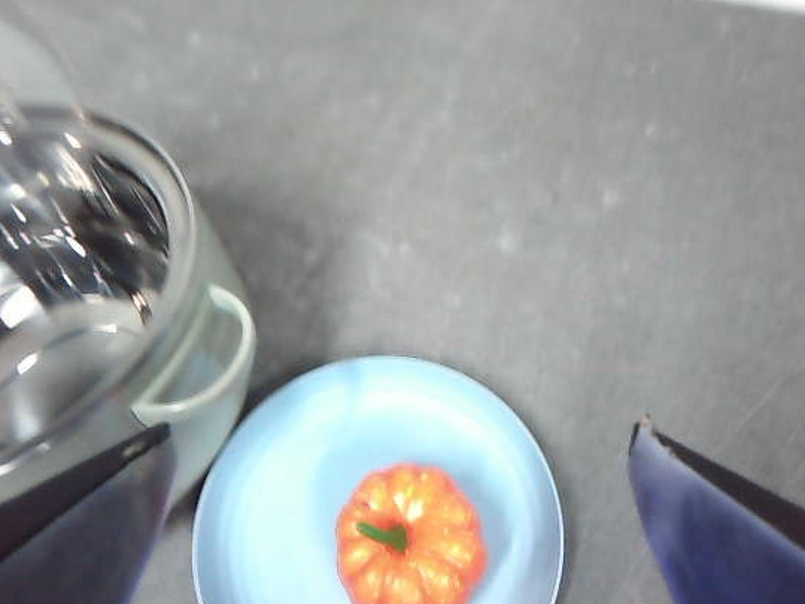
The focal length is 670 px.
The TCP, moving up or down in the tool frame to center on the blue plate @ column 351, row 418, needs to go 14.2 cm down.
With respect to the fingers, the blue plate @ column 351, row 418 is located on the left.
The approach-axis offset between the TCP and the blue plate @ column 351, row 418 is 25.1 cm.
